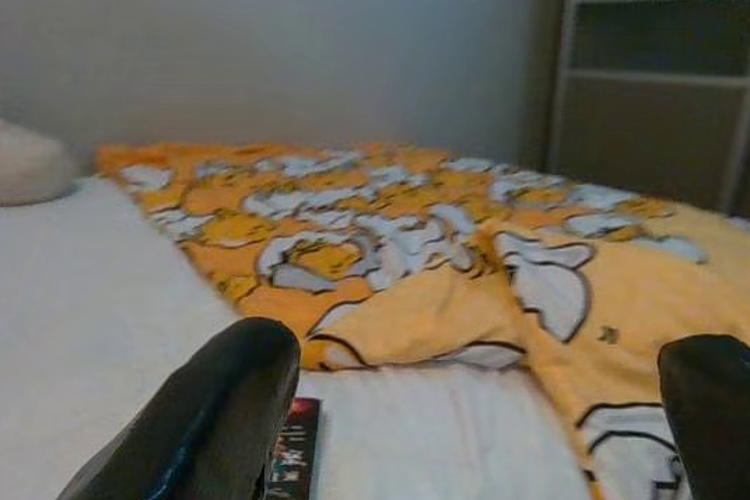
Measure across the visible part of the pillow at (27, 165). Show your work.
True span ≈ 12.3 cm
Edge pixels: (27, 130), (27, 202)
Apparent span = 202 − 130 = 72 px
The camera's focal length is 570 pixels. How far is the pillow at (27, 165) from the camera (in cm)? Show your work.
Distance = focal length × true span ÷ apparent span = 570 × 12.3 ÷ 72 = 97.4 cm
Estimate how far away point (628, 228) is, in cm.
90.5
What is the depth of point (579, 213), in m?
0.967
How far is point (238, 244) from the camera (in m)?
0.808
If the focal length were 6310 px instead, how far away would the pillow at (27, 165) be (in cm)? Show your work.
Distance = focal length × true span ÷ apparent span = 6310 × 12.3 ÷ 72 = 1078.0 cm
